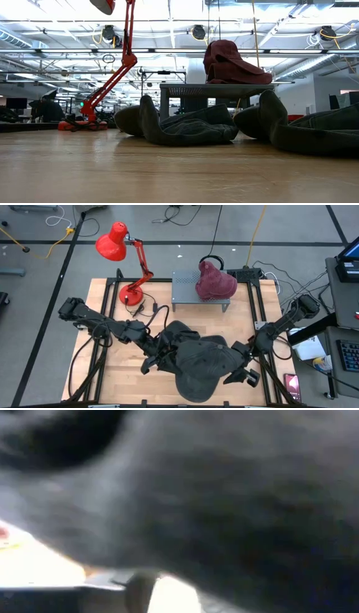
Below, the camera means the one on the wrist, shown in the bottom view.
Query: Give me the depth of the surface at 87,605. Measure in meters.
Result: I'd say 0.037 meters.
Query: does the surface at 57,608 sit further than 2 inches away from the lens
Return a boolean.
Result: false
